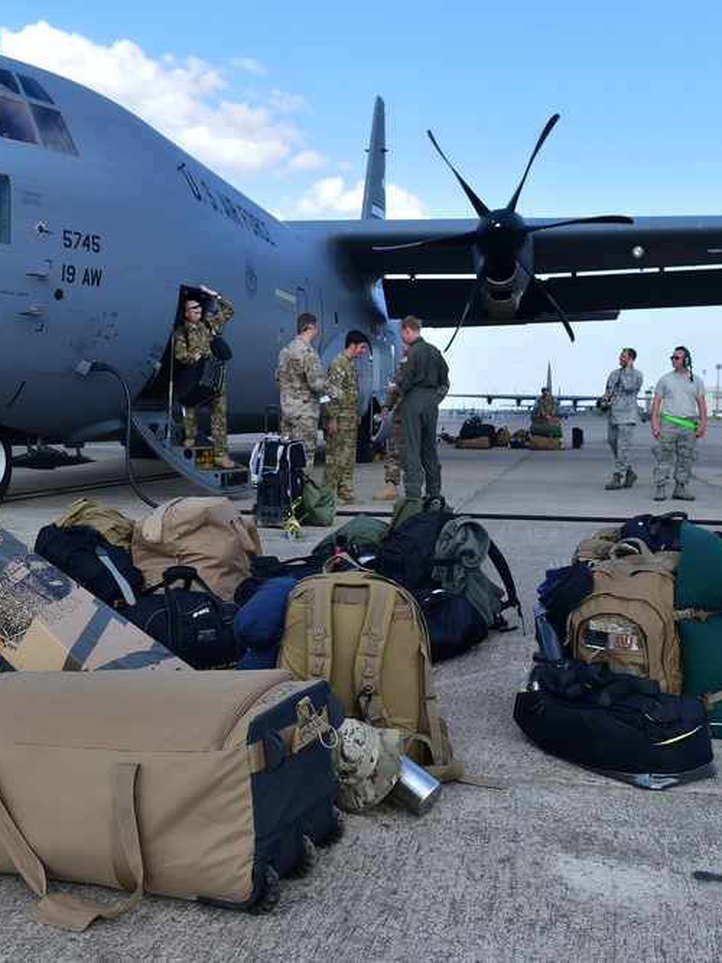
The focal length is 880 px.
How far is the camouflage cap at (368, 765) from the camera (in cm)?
240.4
